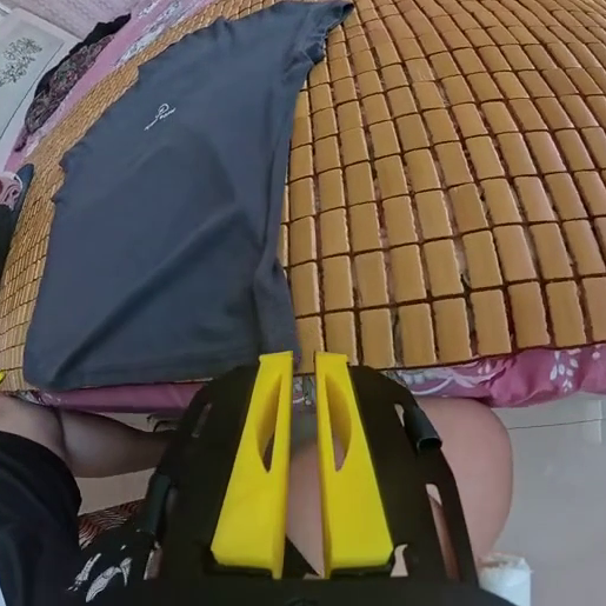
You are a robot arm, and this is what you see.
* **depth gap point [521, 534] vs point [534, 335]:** 28.7 centimeters.
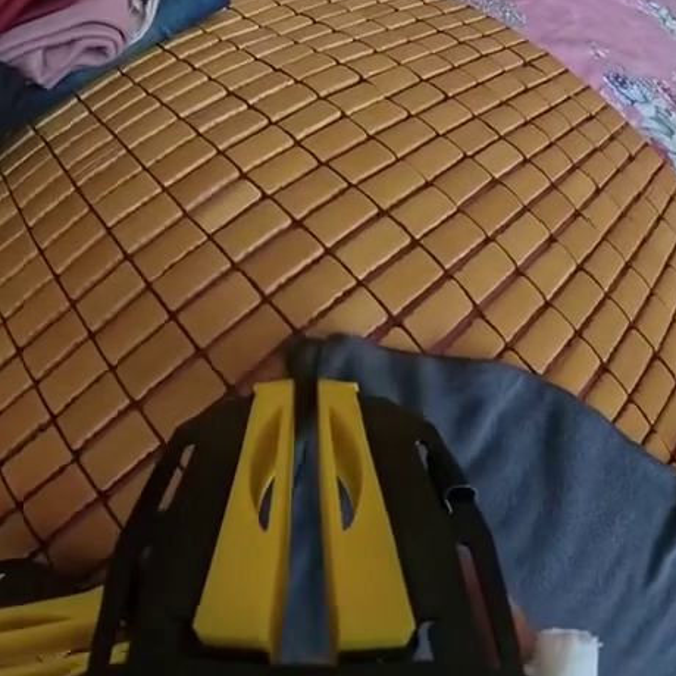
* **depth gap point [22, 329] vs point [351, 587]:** 10.0 centimeters.
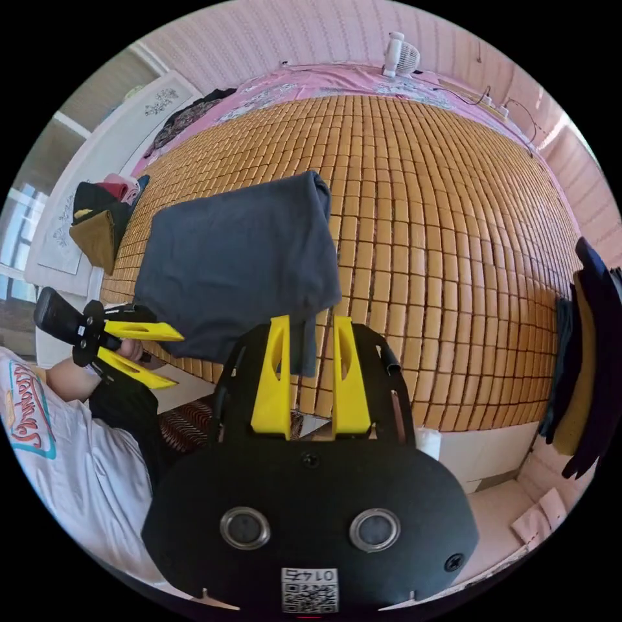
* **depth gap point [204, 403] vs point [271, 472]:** 38.3 centimeters.
